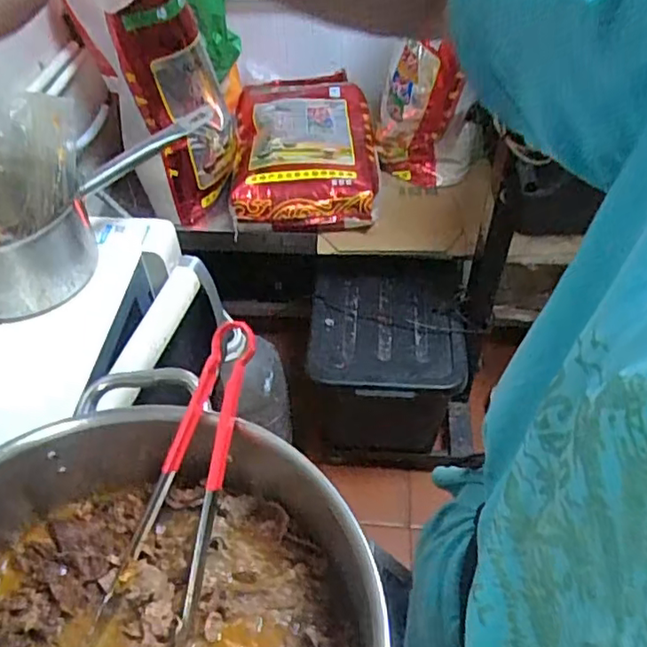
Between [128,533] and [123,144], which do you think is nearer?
[128,533]

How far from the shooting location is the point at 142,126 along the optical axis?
5.290ft

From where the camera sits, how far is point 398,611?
0.64 metres

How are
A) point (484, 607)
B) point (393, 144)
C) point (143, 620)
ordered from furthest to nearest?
point (393, 144) → point (143, 620) → point (484, 607)

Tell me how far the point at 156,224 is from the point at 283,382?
0.67m

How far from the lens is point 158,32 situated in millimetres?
1352

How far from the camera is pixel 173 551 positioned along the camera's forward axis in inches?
20.89

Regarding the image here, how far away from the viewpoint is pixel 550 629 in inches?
12.38

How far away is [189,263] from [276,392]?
682 mm

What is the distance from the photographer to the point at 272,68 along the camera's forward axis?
188.6cm

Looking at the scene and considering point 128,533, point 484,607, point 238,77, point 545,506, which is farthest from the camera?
point 238,77

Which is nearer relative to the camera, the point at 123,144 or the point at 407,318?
the point at 407,318

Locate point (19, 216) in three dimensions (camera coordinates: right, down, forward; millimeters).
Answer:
(-432, -151, 866)

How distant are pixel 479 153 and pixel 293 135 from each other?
0.51 m

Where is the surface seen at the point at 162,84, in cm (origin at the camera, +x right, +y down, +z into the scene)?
(-35.7, -52.9, 136.7)

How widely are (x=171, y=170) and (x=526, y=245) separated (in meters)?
0.88

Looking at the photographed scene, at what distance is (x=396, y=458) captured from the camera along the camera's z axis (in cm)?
162.7

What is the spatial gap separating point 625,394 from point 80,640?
0.45m

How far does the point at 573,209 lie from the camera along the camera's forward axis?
4.624 ft

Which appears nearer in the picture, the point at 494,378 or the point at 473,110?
the point at 473,110

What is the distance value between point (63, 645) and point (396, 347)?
105.3cm

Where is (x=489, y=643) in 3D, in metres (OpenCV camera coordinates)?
(0.100, 0.194, 0.368)

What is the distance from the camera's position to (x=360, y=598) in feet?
1.60
